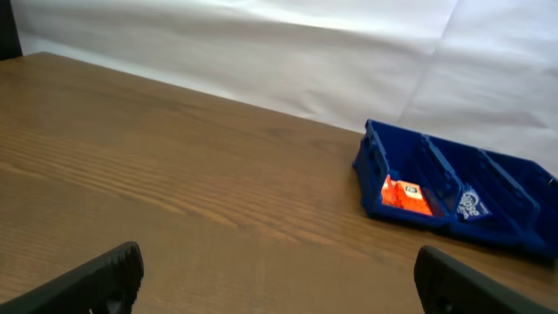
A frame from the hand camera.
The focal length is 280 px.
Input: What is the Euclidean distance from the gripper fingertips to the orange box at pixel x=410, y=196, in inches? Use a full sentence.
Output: Measured from the fingertips, the orange box at pixel x=410, y=196 is 13.6 in away.
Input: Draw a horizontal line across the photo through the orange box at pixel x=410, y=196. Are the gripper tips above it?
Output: No.
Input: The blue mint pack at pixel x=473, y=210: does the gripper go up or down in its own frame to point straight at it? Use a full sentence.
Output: In the tool frame, the vertical direction toward the blue mint pack at pixel x=473, y=210 is down.
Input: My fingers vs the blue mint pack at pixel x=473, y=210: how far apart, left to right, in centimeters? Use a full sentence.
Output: Centering the tool tip on the blue mint pack at pixel x=473, y=210 calls for a sideways translation of 25.6 cm right.
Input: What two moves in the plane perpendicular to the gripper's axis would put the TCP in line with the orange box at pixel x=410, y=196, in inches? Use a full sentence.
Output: Aligning the claw with the orange box at pixel x=410, y=196 in the tool frame takes 6.7 in right and 5.7 in down.
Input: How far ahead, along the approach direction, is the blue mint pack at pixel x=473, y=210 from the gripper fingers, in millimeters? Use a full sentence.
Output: The forward offset of the blue mint pack at pixel x=473, y=210 from the gripper's fingertips along the tool axis is 253 mm.
